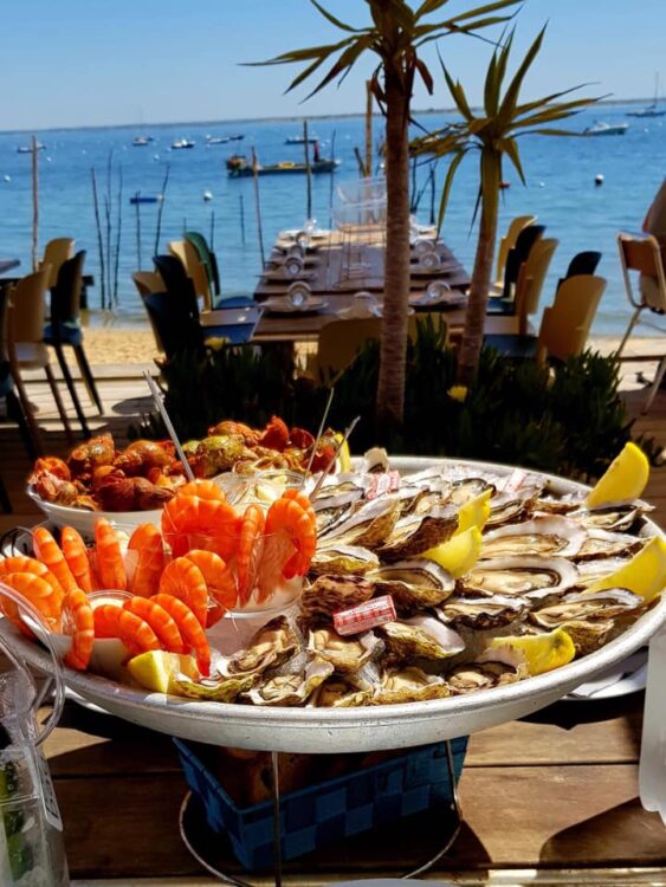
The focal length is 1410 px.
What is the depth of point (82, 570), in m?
1.06
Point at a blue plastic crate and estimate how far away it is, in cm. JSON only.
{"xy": [325, 803], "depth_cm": 115.2}
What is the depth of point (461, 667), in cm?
102.2
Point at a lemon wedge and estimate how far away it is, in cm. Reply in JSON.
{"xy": [541, 649], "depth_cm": 99.2}
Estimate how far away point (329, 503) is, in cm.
116.6
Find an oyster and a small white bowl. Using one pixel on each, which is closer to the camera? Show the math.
Oyster: at (519, 577), depth ~ 109.8 cm
Small white bowl: at (92, 516), depth ~ 127.5 cm
Depths: 109.8 < 127.5
Closer: oyster
